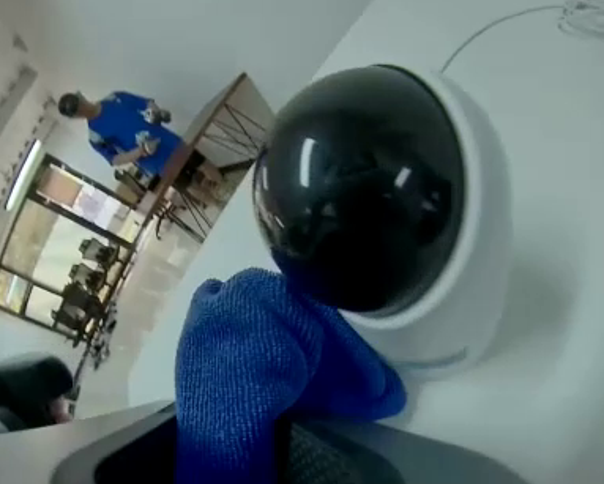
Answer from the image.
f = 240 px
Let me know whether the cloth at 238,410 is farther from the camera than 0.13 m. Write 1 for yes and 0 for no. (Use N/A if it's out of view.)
0
